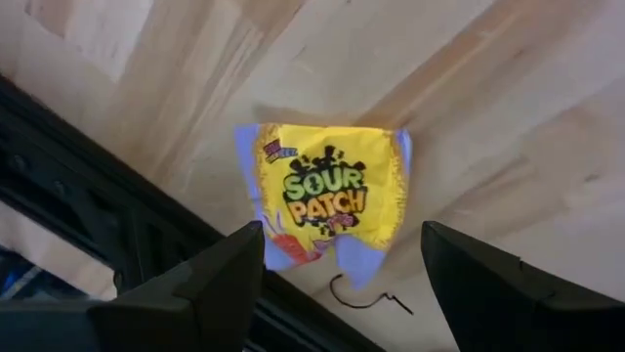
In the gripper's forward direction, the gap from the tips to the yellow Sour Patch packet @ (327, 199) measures 0.033 metres.
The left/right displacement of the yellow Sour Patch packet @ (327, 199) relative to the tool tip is 0.005 metres to the left.
